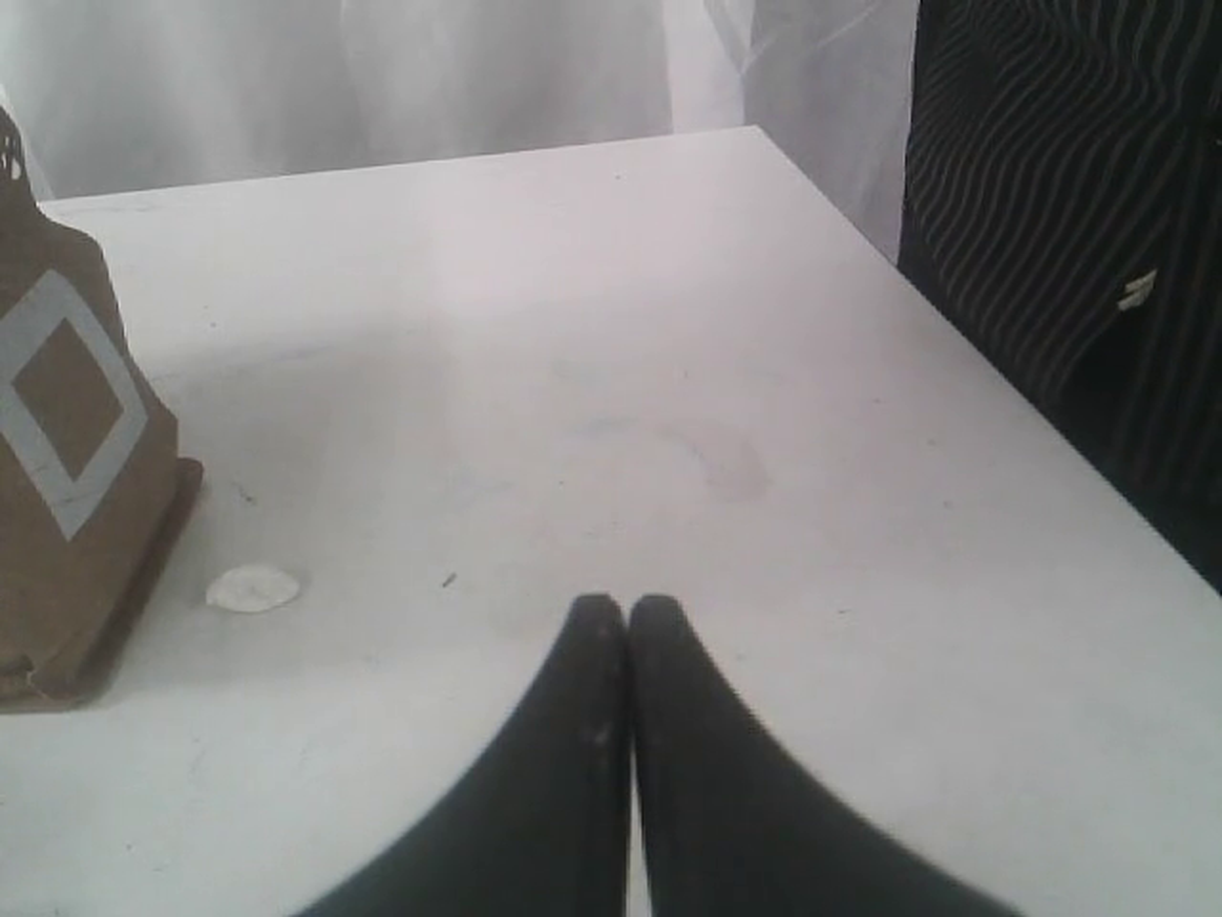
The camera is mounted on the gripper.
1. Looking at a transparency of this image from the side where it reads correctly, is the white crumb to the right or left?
left
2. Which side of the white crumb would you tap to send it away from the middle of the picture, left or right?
right
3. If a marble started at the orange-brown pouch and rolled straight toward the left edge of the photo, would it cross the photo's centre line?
no
